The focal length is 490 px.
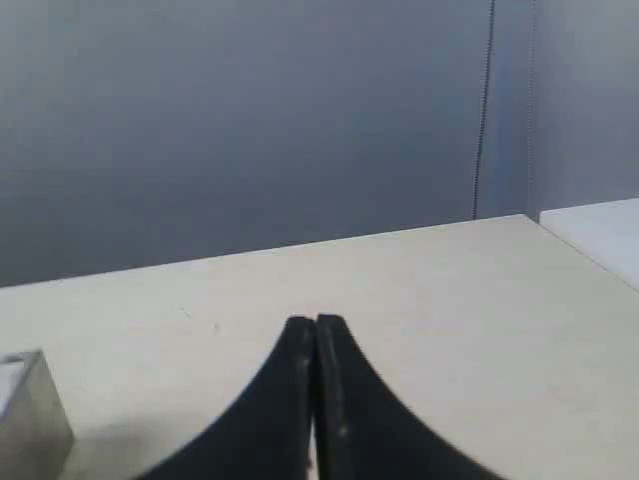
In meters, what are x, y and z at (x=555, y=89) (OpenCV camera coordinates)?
(0.407, -0.220, 0.852)

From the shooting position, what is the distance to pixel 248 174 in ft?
2.90

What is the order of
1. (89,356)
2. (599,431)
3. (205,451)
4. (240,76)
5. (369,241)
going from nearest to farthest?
(205,451) → (599,431) → (89,356) → (369,241) → (240,76)

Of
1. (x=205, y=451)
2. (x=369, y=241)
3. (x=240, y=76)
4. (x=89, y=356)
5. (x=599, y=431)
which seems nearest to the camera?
(x=205, y=451)

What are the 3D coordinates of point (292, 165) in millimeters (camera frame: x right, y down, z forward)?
(-47, -95, 888)

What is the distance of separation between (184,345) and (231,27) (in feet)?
1.69

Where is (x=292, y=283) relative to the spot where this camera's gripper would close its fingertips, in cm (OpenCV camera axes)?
(-3.2, 4.9, 48.6)

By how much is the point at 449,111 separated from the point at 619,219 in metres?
0.34

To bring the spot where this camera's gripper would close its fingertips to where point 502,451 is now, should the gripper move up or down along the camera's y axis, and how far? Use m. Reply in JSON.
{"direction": "down", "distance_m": 0.135}

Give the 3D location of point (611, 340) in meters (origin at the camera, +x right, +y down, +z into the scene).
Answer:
(0.266, 0.111, 0.451)

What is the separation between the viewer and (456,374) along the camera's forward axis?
43.0 cm

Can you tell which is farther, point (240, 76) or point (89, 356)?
point (240, 76)

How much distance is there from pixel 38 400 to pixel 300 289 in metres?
0.29

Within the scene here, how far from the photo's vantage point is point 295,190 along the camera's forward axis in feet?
2.98

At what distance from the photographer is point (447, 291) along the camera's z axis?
21.77 inches

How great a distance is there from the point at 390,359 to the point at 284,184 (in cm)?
50.0

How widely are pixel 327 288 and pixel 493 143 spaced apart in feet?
1.68

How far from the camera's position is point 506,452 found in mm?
353

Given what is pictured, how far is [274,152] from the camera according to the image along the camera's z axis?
34.45 inches

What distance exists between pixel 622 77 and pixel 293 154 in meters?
0.53

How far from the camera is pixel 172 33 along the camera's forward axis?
30.75 inches

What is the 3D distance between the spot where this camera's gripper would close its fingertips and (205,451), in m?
0.06

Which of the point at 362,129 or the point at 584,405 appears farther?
the point at 362,129

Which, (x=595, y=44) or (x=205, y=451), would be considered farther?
(x=595, y=44)

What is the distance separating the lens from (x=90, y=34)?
30.14 inches

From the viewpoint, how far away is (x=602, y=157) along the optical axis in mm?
815

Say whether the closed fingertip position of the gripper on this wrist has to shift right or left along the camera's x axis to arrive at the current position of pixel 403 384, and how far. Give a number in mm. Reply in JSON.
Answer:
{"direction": "right", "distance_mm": 74}
